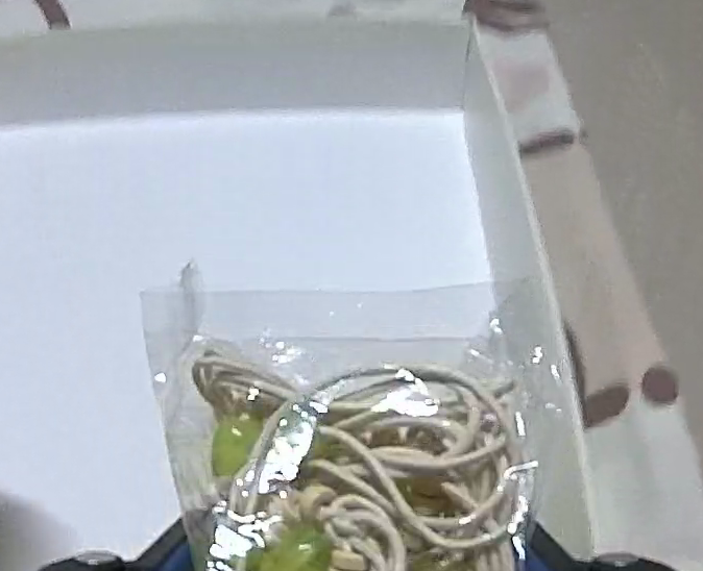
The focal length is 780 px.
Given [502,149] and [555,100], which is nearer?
[502,149]

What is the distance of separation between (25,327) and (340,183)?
14.1cm

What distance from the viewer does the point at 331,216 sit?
0.31 metres

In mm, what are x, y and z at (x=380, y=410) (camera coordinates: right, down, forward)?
(5, 21, 133)

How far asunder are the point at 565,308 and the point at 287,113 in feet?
0.56

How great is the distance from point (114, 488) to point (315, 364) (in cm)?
11.4

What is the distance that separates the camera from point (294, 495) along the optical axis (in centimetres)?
12.7

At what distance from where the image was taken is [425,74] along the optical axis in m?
0.35

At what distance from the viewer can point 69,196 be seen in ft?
1.06

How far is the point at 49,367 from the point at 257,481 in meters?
0.16

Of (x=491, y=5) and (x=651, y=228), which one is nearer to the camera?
(x=651, y=228)

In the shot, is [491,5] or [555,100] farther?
[491,5]

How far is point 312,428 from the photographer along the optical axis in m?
0.13

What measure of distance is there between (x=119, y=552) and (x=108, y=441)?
0.04 m

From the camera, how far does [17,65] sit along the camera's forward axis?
1.121 feet

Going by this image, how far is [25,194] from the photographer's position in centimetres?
32.4

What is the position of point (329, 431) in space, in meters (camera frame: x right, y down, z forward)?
(-0.004, 0.025, 0.131)

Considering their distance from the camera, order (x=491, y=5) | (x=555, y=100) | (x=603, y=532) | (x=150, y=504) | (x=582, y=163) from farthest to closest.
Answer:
(x=491, y=5) → (x=555, y=100) → (x=582, y=163) → (x=150, y=504) → (x=603, y=532)

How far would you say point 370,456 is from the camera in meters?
0.13

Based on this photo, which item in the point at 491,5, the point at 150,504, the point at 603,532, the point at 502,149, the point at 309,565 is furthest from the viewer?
the point at 491,5

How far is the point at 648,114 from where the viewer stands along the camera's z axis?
386 mm

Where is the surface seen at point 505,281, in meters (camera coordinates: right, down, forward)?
(0.053, -0.001, 0.264)

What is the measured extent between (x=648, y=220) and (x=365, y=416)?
243 mm
